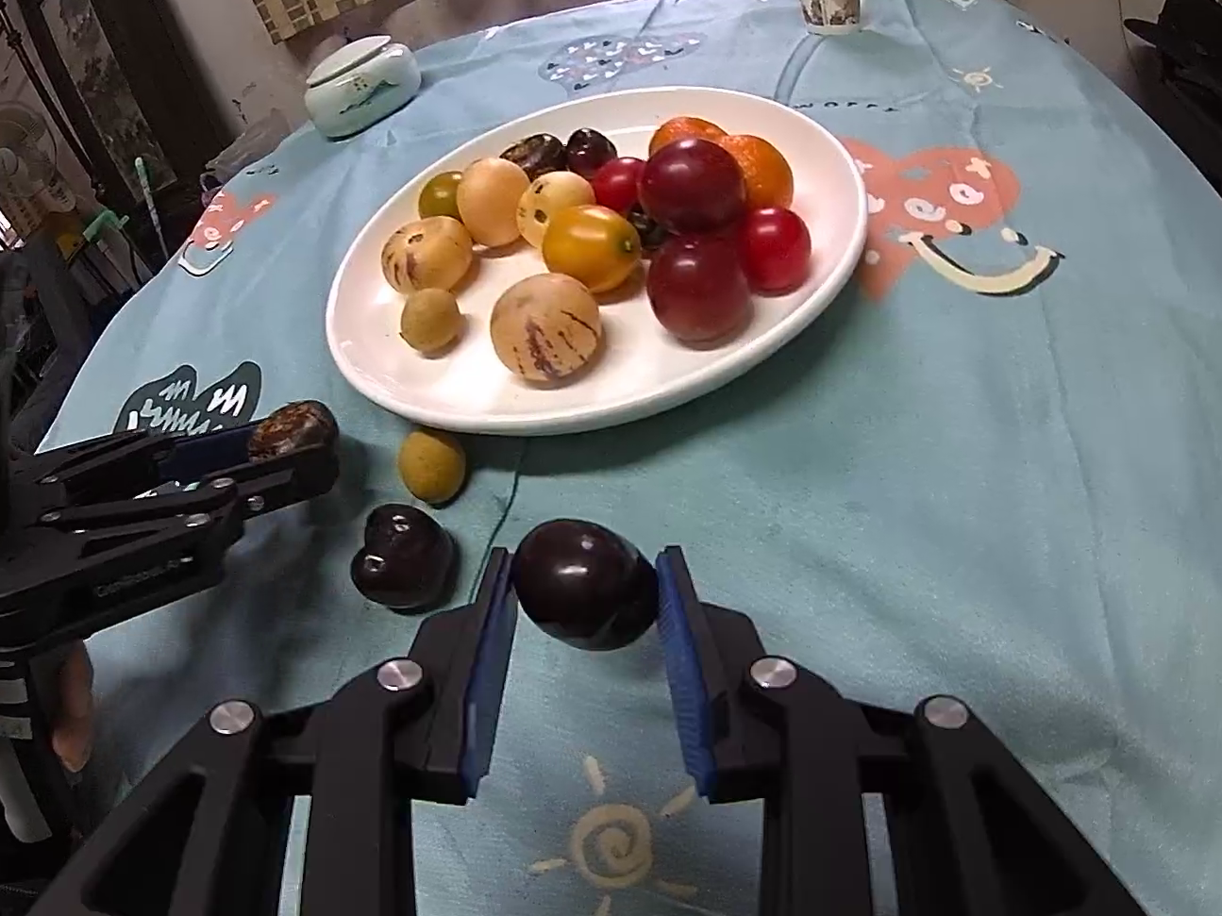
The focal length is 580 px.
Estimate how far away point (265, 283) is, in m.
0.376
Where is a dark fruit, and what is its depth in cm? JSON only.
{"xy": [404, 573], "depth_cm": 17.1}
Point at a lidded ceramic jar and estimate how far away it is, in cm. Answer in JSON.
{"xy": [359, 82], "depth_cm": 50.1}
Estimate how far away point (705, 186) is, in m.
0.195
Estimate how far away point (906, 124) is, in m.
0.281
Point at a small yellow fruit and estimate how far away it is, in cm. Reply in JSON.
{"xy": [429, 465], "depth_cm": 19.9}
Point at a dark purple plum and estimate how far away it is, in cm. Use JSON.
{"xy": [585, 583], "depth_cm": 11.0}
